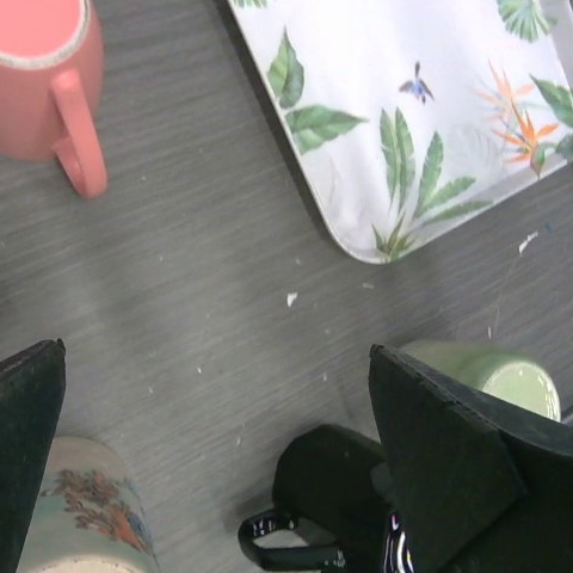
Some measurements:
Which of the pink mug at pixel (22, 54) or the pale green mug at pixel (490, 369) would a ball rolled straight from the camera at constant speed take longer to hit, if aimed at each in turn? The pale green mug
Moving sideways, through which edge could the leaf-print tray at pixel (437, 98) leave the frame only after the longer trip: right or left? Left
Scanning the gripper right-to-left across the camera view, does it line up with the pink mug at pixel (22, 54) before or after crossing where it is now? After
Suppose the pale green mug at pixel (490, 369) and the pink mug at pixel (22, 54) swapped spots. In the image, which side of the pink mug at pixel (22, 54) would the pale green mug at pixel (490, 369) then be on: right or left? Left
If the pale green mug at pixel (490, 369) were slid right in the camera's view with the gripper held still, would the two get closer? No
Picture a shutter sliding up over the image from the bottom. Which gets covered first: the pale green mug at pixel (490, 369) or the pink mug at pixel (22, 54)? The pale green mug
